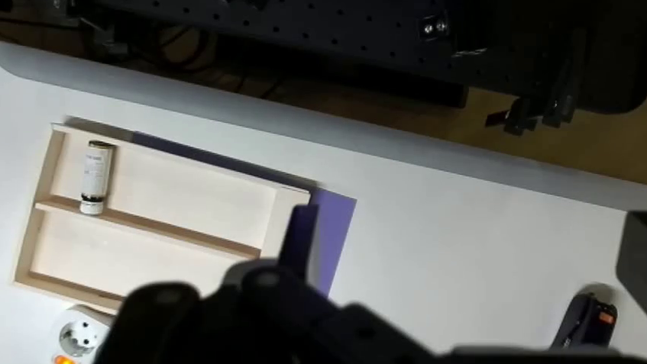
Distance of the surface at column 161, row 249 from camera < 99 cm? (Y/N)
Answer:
Y.
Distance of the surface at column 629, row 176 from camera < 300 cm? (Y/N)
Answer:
Y.
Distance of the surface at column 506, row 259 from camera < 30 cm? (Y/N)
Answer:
N.
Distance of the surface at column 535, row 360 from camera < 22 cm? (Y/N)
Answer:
Y.
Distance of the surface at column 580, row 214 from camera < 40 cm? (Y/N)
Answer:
N.
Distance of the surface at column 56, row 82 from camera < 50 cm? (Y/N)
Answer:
N.
